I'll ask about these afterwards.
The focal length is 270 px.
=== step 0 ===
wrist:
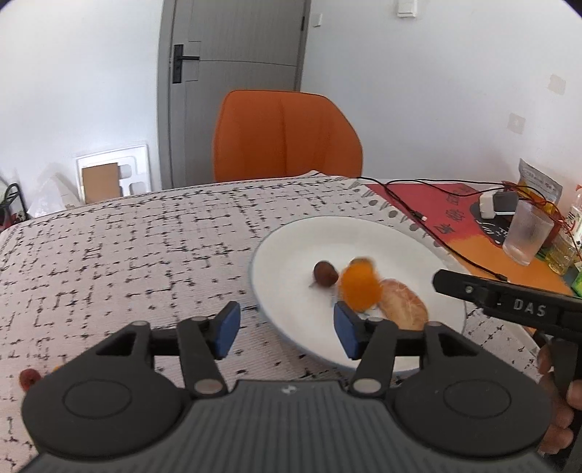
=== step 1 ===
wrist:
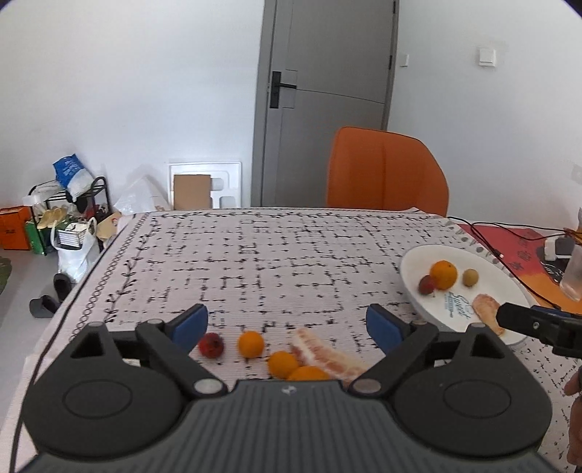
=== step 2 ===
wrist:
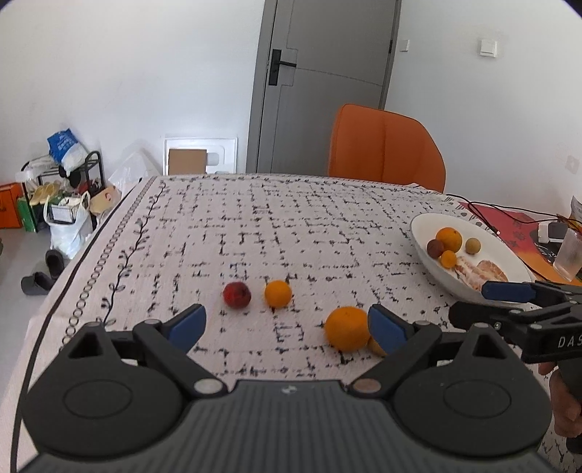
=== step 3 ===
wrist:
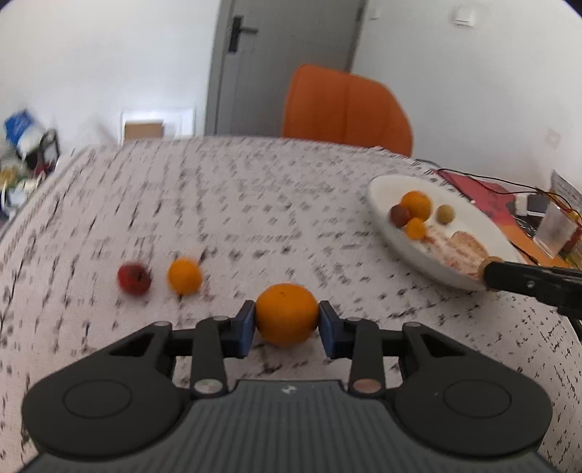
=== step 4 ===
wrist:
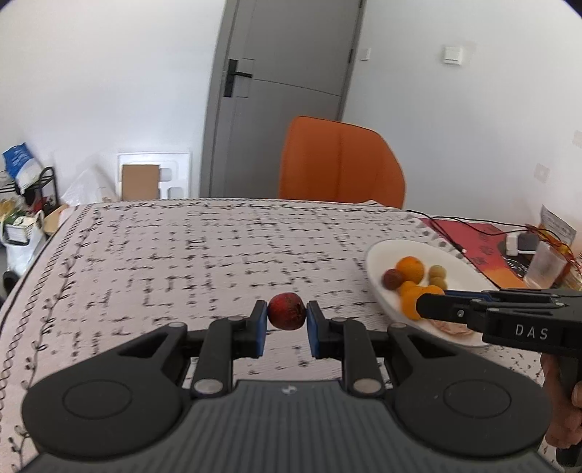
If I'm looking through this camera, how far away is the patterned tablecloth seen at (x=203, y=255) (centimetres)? 31.8
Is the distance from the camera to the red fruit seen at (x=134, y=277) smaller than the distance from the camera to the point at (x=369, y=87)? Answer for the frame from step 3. Yep
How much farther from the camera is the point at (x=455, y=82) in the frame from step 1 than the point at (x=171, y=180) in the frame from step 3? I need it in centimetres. 67.1
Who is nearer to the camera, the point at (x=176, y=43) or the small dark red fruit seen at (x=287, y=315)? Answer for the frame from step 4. small dark red fruit seen at (x=287, y=315)
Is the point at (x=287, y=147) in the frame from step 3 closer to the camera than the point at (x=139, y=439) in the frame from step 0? Nope
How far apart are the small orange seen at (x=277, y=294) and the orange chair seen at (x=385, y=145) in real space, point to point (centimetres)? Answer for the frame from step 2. 77.6
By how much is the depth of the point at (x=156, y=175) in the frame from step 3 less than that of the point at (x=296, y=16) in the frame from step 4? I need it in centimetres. 91.8
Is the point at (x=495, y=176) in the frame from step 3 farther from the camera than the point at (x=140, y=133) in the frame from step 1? Nope
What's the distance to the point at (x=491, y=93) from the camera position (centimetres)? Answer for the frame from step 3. 67.5
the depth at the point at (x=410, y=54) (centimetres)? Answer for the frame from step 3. 100.3
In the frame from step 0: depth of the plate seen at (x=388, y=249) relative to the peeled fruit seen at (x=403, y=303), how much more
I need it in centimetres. 7.1
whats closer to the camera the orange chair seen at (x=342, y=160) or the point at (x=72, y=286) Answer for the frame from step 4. point at (x=72, y=286)
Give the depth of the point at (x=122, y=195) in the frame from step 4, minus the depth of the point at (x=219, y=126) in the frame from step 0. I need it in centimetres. 79.2
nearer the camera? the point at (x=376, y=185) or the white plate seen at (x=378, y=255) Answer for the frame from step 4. white plate seen at (x=378, y=255)
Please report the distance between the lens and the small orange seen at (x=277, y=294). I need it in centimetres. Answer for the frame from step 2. 23.3
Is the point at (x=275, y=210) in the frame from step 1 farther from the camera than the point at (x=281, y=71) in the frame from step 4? Nope
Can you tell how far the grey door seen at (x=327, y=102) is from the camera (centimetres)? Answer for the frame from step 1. 151.1
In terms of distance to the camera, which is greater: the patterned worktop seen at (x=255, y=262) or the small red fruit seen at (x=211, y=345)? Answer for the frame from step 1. patterned worktop
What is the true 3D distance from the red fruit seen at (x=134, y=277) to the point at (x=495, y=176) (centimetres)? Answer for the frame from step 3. 107.0
